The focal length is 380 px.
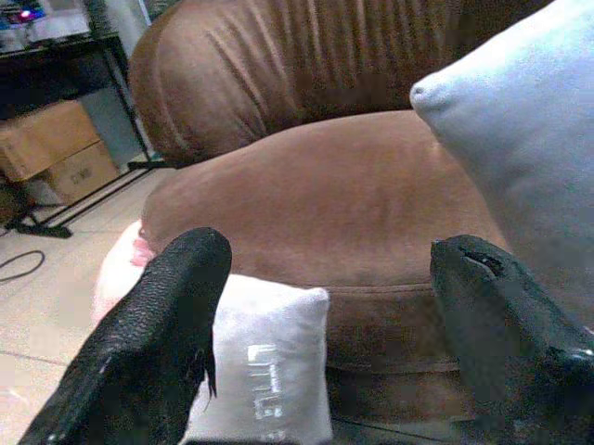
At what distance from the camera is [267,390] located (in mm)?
355

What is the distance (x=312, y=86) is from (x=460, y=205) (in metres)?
0.51

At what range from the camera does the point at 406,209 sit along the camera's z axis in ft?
1.36

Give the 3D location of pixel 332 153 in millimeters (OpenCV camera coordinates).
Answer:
(47, -102, 552)

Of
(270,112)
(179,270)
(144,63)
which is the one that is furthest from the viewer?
(270,112)

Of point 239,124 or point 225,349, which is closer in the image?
point 225,349

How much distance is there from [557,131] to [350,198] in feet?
0.85

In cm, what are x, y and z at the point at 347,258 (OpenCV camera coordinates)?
(5.0, 3.7, 39.9)

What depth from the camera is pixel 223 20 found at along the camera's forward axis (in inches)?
29.67

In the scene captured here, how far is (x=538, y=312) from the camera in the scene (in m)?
0.07

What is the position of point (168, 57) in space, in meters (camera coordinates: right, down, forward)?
(-0.243, -0.306, 0.692)

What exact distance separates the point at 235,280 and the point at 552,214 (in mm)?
281

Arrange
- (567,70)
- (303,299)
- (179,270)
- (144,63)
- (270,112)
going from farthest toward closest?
(270,112) → (144,63) → (303,299) → (567,70) → (179,270)

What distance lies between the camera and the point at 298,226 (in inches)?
17.40

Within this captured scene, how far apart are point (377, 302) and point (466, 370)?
316 millimetres

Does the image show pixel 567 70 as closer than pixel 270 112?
Yes

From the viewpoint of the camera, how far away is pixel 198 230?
0.09m

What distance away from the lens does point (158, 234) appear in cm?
55.8

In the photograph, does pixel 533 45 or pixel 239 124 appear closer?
pixel 533 45

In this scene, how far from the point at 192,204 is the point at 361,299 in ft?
0.95

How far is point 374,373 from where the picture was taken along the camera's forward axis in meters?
0.47

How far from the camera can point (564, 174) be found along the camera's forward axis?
0.689 ft

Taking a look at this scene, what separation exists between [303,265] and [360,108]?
19.68 inches
